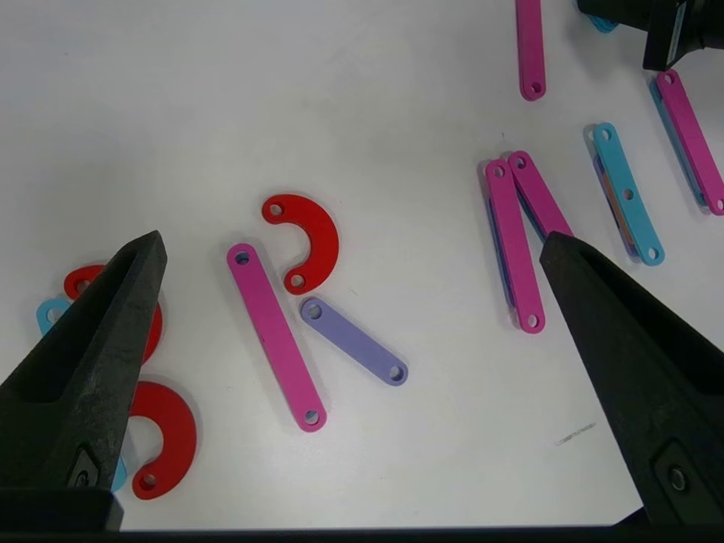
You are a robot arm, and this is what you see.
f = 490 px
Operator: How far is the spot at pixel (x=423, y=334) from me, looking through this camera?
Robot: 13.8 in
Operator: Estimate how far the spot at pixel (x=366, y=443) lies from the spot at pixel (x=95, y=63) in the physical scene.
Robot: 12.3 in
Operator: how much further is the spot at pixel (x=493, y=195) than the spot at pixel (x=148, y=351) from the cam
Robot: 2.8 in
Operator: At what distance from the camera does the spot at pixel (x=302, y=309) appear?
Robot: 12.7 in
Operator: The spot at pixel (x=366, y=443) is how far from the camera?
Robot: 13.1 in
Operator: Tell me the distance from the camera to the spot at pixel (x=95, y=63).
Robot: 12.1 in
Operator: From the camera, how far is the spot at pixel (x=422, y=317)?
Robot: 13.9 in
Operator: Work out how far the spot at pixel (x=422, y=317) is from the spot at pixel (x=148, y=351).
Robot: 7.3 in
